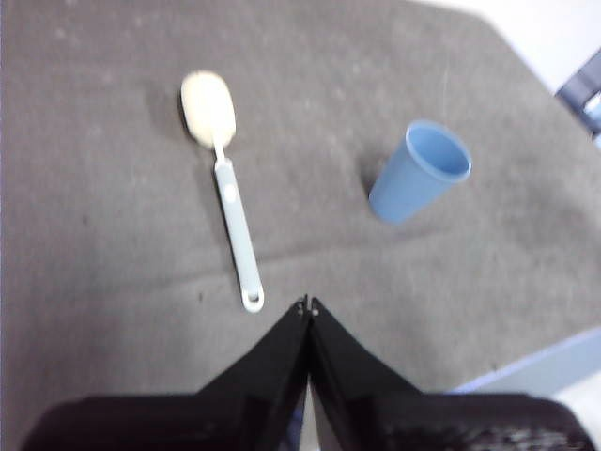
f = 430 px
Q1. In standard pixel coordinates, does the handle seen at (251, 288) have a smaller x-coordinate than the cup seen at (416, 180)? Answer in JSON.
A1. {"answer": "yes"}

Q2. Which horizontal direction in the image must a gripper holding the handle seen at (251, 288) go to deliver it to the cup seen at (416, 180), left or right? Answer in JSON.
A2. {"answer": "right"}

